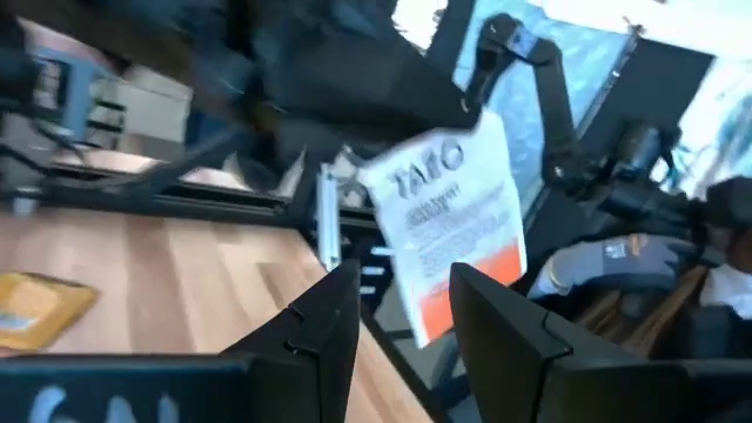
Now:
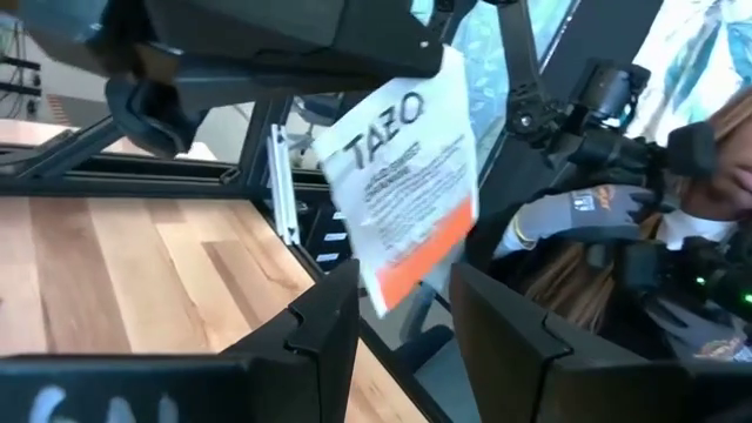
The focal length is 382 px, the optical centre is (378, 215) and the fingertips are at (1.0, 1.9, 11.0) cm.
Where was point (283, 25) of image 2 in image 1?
[351, 93]
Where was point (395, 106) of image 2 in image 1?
[436, 151]
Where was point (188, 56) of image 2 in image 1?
[290, 113]
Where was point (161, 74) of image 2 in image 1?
[270, 126]
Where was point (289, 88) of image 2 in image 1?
[352, 137]
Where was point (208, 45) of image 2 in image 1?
[308, 104]
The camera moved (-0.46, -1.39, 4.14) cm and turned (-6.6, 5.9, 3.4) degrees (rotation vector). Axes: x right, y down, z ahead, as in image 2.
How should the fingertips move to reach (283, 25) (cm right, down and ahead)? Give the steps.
Same point in image 1: (351, 93)
Lens distortion: small, but the point shifts too little to triangulate reliably
Estimated depth ≈ 9.1 cm
Right of the camera = (x - centre x) · depth / focal length = (283 - 378) · 9.1 / 382 = -2.3 cm
Down from the camera = (y - centre y) · depth / focal length = (25 - 215) · 9.1 / 382 = -4.5 cm
From the fingertips = (right, down, depth) - fingertips = (-2.3, -4.5, 9.1) - (1.0, 1.9, 11.0) = (-3.3, -6.4, -1.9) cm
If I closed now, would that point be between the fingertips? no
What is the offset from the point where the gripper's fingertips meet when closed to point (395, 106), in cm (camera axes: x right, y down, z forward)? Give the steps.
Same point in image 1: (436, 151)
Lens distortion: small
With the camera's turn undone = (436, 151) rotated by (6.6, -5.9, -3.4) degrees = (392, 103)
Shift in x = 392 - 395 = -3 px, too small to triangulate
Estimated depth ≈ 10.7 cm
Right of the camera = (x - centre x) · depth / focal length = (395 - 378) · 10.7 / 382 = 0.5 cm
Down from the camera = (y - centre y) · depth / focal length = (106 - 215) · 10.7 / 382 = -3.1 cm
From the fingertips = (right, down, depth) - fingertips = (0.5, -3.1, 10.7) - (1.0, 1.9, 11.0) = (-0.5, -5.0, -0.3) cm
If I closed now, would that point be between the fingertips? no
